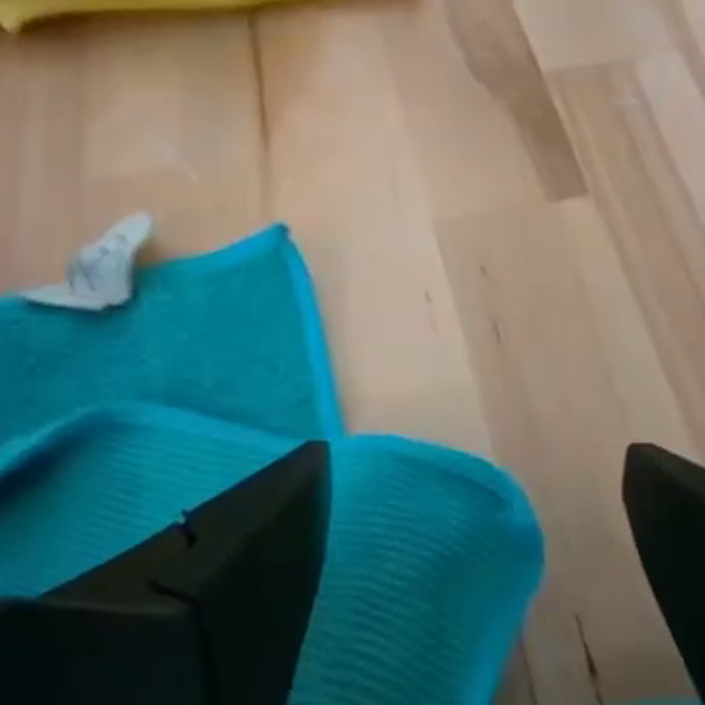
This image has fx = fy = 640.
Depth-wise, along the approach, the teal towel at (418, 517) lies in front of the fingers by 1.6 cm.
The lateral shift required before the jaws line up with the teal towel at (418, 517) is 1.1 cm left.
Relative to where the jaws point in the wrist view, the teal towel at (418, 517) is 2.1 cm down.
